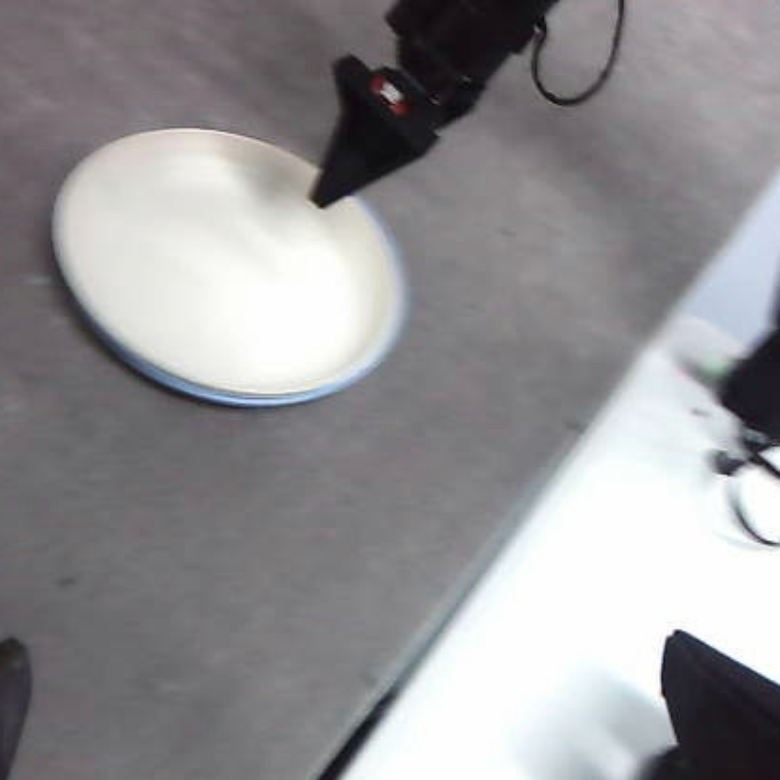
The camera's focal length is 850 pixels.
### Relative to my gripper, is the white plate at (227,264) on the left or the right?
Left

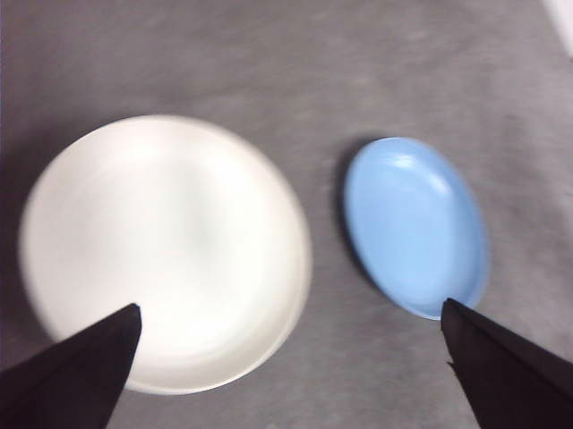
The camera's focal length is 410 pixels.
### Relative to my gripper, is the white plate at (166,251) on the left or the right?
Left

